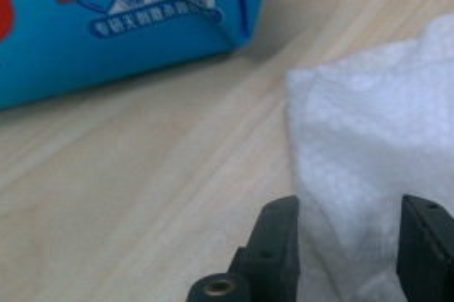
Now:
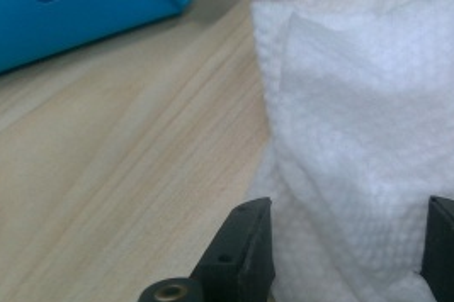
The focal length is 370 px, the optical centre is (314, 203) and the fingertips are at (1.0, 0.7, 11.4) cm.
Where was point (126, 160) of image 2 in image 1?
[171, 205]
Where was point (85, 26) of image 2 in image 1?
[137, 60]
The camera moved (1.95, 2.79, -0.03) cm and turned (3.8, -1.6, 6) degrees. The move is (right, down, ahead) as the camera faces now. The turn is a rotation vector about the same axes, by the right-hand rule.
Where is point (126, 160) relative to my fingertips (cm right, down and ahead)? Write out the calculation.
In image 1: (171, 205)
Lens distortion: small
Without the rotation = (171, 205) rotated by (-3.8, 1.6, -6) degrees = (184, 244)
Shift in y = 244 − 160 = 84 px
Pixels from centre = 244 − 203 = 41 px
Depth = (focal length × move down − pixels from centre × move ahead) / shift = (370 × 2.79 − 41 × (-0.03)) / 84 = (1032.3 − (-1.23)) / 84 = 1033.53 / 84 = 12.3 cm
Right of the camera = (x − centre x) × depth / focal length = (126 − 314) × 12.3 / 370 = -6.2 cm
Down from the camera = (y − centre y) × depth / focal length = (160 − 203) × 12.3 / 370 = -1.4 cm
Offset = (right, down, depth) − fingertips = (-6.2, -1.4, 12.3) − (1.0, 0.7, 11.4) = (-7.2, -2.1, 0.9) cm
Would the fingertips close on that exact spot? no
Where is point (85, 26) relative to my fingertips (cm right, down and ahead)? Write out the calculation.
In image 1: (137, 60)
Lens distortion: small
Without the rotation = (137, 60) rotated by (-3.8, 1.6, -6) degrees = (141, 107)
Shift in y = 107 − 26 = 81 px
Pixels from centre = 107 − 203 = -96 px
Depth = (focal length × move down − pixels from centre × move ahead) / shift = (370 × 2.79 − (-96) × (-0.03)) / 81 = (1032.3 − 2.88) / 81 = 1029.42 / 81 = 12.7 cm
Right of the camera ≈ -8.0 cm
Down from the camera ≈ -6.2 cm
Offset = (right, down, depth) − fingertips = (-8.0, -6.2, 12.7) − (1.0, 0.7, 11.4) = (-9.0, -6.9, 1.3) cm
Would the fingertips close on that exact spot? no
